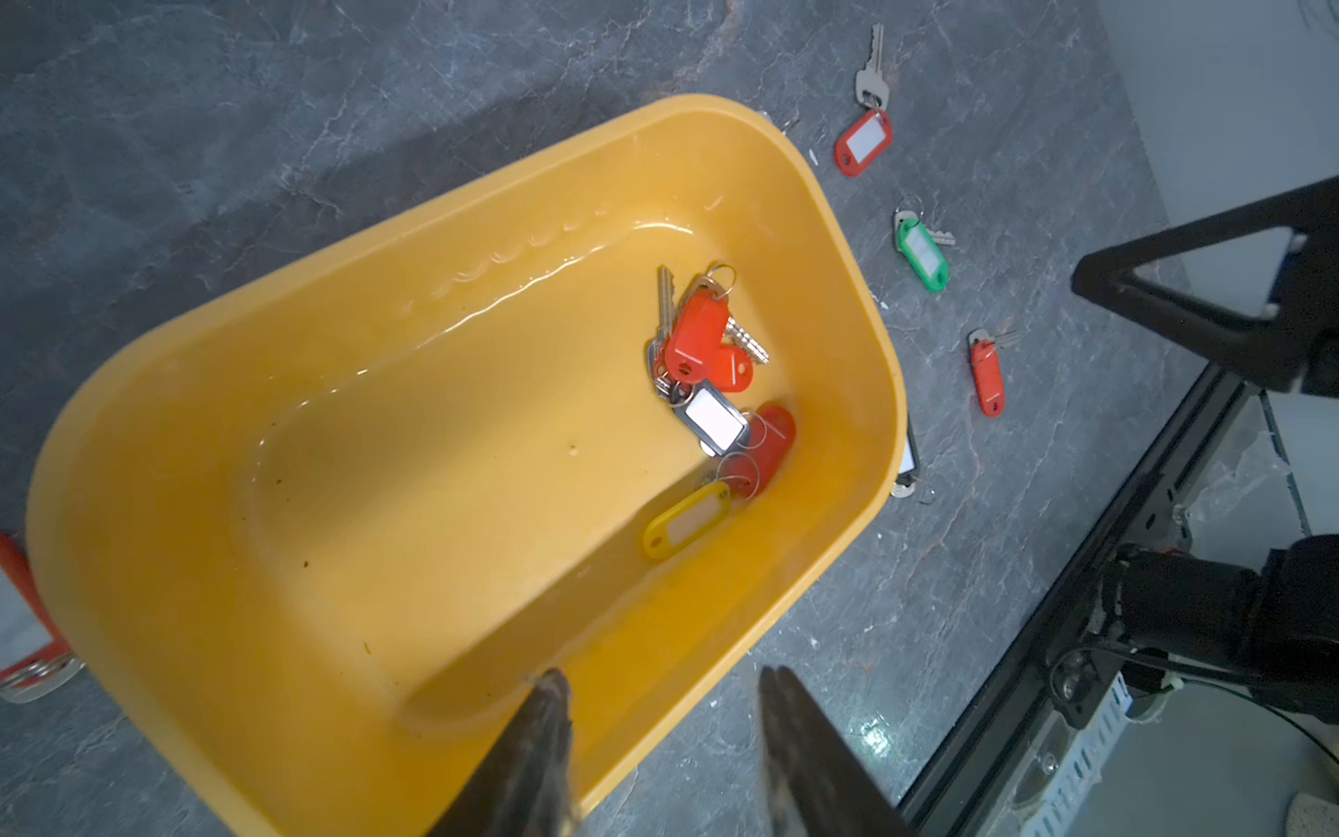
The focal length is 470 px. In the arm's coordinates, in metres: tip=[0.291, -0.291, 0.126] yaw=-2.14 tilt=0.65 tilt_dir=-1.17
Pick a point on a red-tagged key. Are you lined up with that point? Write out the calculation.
Red-tagged key: at (699, 329)
Spot straight below the gripper: (559, 564)
Offset right in the image ≈ 0.062 m
Offset up in the image ≈ 0.098 m
Image right, in the arm's axes = (cos(yaw), sin(yaw)) = (cos(-2.14), sin(-2.14)) = (-0.539, -0.842)
Image up, in the arm's axes = (-sin(yaw), cos(yaw)) = (0.842, -0.539)
Move = offset right · image right + offset up · image up = 0.062 · (-0.539, -0.842) + 0.098 · (0.842, -0.539) = (0.049, -0.105) m
Target = tip + move = (0.291, -0.291) + (0.049, -0.105) = (0.340, -0.396) m
Length of the move = √(0.049² + (-0.105)²) = 0.116 m
Lined up (within 0.02 m)? 0.116 ≥ 0.02, so no
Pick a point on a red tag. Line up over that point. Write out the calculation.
Red tag: at (862, 144)
Spot straight below the gripper: (559, 564)
Offset right in the image ≈ 0.175 m
Offset up in the image ≈ 0.214 m
Image right, in the arm's axes = (cos(yaw), sin(yaw)) = (cos(-2.14), sin(-2.14)) = (-0.539, -0.842)
Image up, in the arm's axes = (-sin(yaw), cos(yaw)) = (0.842, -0.539)
Move = offset right · image right + offset up · image up = 0.175 · (-0.539, -0.842) + 0.214 · (0.842, -0.539) = (0.086, -0.263) m
Target = tip + move = (0.291, -0.291) + (0.086, -0.263) = (0.377, -0.554) m
Length of the move = √(0.086² + (-0.263)²) = 0.277 m
Already lined up (within 0.02 m)? 0.277 ≥ 0.02, so no
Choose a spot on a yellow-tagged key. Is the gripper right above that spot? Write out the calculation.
Yellow-tagged key: at (704, 507)
Spot straight below the gripper: (559, 564)
Offset right in the image ≈ 0.066 m
Offset up in the image ≈ 0.020 m
Image right, in the arm's axes = (cos(yaw), sin(yaw)) = (cos(-2.14), sin(-2.14)) = (-0.539, -0.842)
Image up, in the arm's axes = (-sin(yaw), cos(yaw)) = (0.842, -0.539)
Move = offset right · image right + offset up · image up = 0.066 · (-0.539, -0.842) + 0.020 · (0.842, -0.539) = (-0.019, -0.066) m
Target = tip + move = (0.291, -0.291) + (-0.019, -0.066) = (0.272, -0.357) m
Length of the move = √((-0.019)² + (-0.066)²) = 0.069 m
Lined up (within 0.02 m)? 0.069 ≥ 0.02, so no
